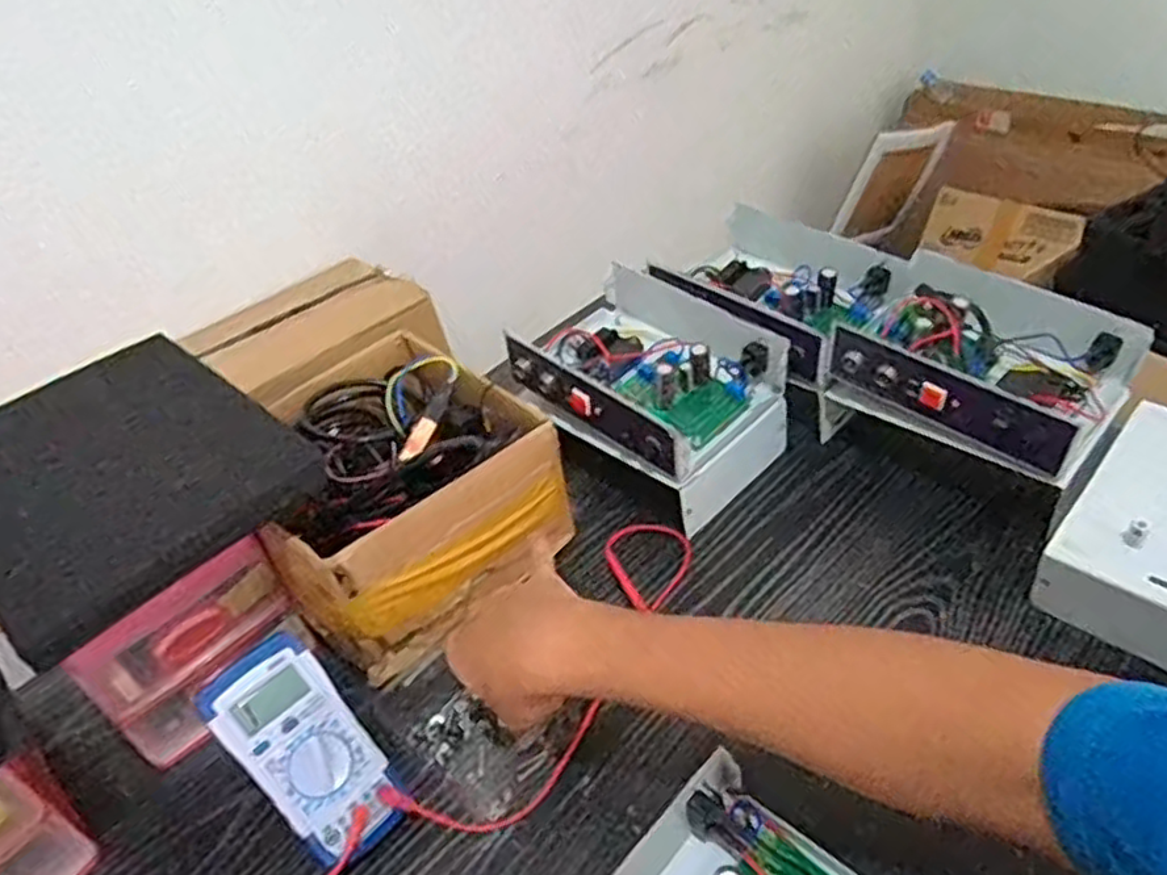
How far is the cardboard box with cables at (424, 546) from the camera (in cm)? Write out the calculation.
Edges: (303, 619), (542, 413)
True size ≈ 25.1 cm
Apparent size = √((542 − 303)² + (619 − 413)²) = 316 px
Focal length ≈ 830 px
Distance from the camera = focal length × true size ÷ apparent size = 830 × 25.1 ÷ 316 = 65.9 cm
